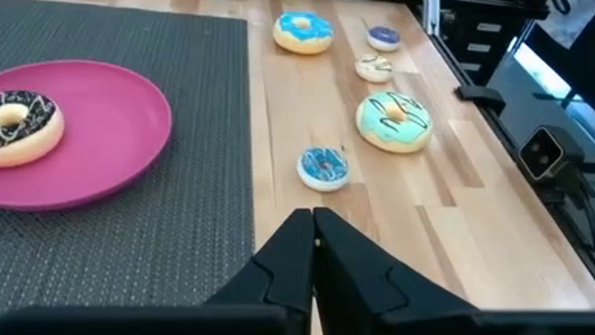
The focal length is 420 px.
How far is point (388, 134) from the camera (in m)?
0.43
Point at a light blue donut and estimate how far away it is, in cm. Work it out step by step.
Location: (303, 31)
Edges: (272, 33), (332, 33)
Span in pixels = 332 - 272 = 60 px
Real span ≈ 8.0 cm
Distance from the camera = focal length * real span / span in pixels = 420 * 8.0 / 60 = 56.0 cm
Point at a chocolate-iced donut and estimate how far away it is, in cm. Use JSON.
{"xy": [8, 126], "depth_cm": 34.4}
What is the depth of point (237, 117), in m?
0.45
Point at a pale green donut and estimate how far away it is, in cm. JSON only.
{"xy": [394, 121], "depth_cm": 44.0}
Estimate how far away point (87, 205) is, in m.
0.34
